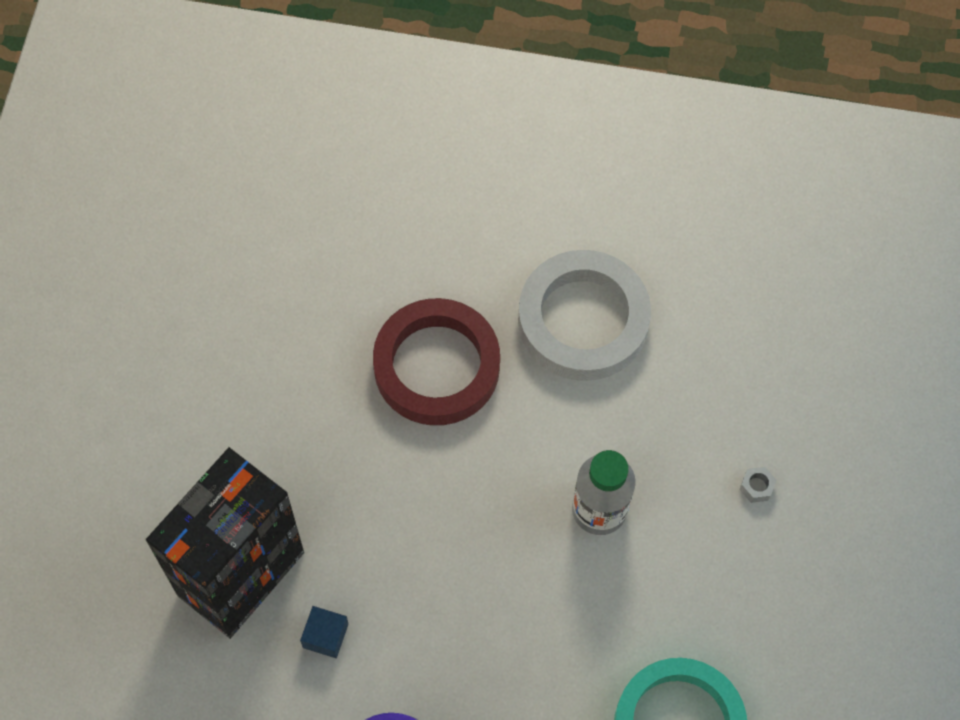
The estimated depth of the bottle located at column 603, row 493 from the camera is 1.35 m.
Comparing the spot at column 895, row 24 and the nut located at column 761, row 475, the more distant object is the spot at column 895, row 24.
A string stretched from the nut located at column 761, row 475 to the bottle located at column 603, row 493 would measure 0.16 m.
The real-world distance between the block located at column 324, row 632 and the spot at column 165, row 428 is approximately 0.23 m.
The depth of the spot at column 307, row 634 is 1.37 m.
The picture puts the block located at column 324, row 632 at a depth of 1.37 m.
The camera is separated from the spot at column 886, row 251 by 1.53 m.
